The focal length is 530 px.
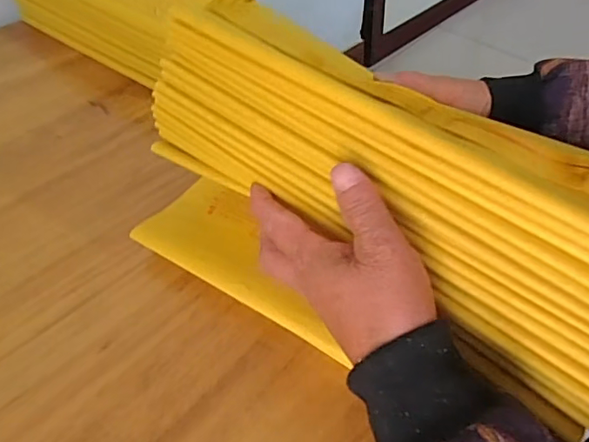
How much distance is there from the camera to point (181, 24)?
0.329m

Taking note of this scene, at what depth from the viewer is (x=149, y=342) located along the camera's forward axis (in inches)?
14.94

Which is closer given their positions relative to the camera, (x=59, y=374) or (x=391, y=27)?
(x=59, y=374)

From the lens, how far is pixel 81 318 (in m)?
0.393

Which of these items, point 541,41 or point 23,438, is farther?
point 541,41

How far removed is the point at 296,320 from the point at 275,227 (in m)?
0.089

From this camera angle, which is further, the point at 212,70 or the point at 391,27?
the point at 391,27

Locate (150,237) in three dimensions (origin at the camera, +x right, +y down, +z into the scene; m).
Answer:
(-0.107, 0.011, 0.404)

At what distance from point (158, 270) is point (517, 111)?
0.958 ft

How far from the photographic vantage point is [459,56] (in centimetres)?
155.3

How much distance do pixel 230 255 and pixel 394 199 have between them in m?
0.148

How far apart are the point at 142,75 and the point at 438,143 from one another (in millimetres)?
401

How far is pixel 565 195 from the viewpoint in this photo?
0.253 m

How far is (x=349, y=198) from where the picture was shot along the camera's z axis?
0.270 metres

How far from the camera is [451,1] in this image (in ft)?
5.164

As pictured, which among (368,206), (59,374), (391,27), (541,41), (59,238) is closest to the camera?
(368,206)

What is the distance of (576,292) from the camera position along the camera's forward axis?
261mm

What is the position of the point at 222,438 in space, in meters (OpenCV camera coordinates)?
(-0.043, 0.132, 0.332)

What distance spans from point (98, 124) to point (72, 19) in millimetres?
152

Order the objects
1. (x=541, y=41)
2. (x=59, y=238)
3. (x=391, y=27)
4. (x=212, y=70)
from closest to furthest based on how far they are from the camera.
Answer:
(x=212, y=70) < (x=59, y=238) < (x=391, y=27) < (x=541, y=41)

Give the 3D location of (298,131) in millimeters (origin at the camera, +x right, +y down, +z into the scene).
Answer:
(3, -53, 311)

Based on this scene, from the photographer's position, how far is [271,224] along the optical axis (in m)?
0.301
